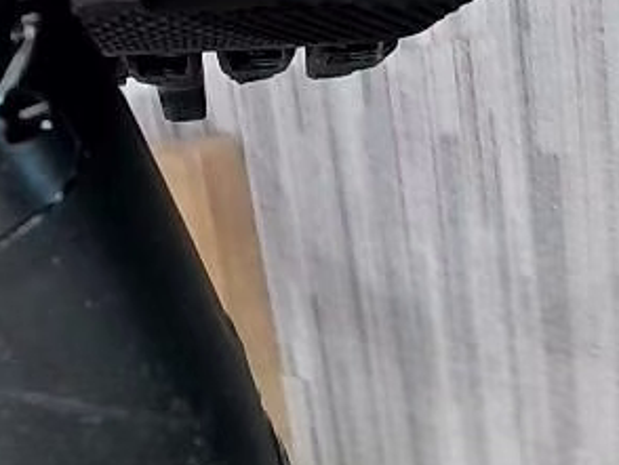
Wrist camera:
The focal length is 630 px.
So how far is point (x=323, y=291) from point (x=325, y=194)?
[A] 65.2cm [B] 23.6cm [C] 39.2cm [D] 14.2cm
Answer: D
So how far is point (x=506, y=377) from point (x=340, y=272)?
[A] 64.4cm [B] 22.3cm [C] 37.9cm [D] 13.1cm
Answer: B
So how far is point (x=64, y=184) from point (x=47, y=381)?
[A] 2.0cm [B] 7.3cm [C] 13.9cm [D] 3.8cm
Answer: A
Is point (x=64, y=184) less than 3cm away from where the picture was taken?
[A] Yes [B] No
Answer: B
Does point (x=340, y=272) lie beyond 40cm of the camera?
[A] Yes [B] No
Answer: A
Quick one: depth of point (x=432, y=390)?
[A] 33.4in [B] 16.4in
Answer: A
